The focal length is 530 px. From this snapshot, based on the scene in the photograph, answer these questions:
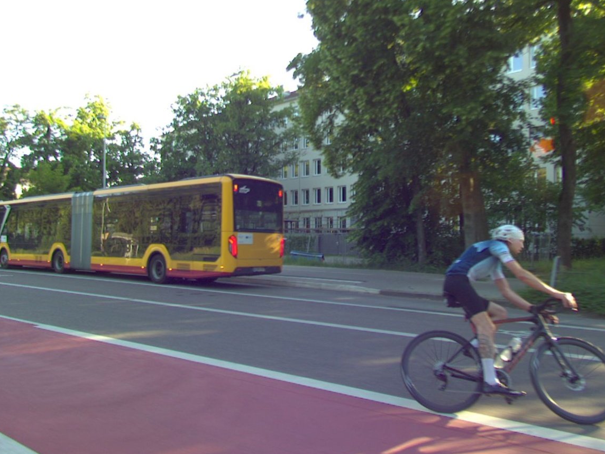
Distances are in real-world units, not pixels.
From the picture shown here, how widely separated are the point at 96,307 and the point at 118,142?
63.6 metres

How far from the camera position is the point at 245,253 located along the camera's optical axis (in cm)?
1508

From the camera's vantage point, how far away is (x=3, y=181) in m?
59.4

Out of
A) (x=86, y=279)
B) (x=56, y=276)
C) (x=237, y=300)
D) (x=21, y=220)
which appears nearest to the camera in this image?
(x=237, y=300)

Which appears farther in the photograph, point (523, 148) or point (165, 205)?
point (165, 205)

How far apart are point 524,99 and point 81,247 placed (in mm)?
16223

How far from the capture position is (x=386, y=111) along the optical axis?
1463 centimetres

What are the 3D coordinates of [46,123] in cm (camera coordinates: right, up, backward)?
(-2581, 1012, -5075)

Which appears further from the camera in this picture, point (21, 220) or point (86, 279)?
point (21, 220)

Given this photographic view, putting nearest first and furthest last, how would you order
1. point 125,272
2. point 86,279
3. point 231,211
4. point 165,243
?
point 231,211
point 165,243
point 125,272
point 86,279

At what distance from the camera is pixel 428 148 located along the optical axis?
1749cm

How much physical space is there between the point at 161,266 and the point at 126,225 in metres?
5.79

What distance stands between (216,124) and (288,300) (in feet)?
145

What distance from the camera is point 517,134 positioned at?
16082mm

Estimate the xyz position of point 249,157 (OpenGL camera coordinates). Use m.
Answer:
(-4.96, 6.21, -48.57)

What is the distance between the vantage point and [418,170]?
16966 mm

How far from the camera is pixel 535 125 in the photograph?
16.2 meters

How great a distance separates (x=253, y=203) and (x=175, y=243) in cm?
279

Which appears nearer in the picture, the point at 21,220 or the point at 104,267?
the point at 104,267

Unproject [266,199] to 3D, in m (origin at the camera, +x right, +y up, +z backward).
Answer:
(-1.11, 0.81, -15.90)

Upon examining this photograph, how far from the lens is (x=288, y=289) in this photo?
55.1ft

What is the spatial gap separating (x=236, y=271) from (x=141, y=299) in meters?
3.22

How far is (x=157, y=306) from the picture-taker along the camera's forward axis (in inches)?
431
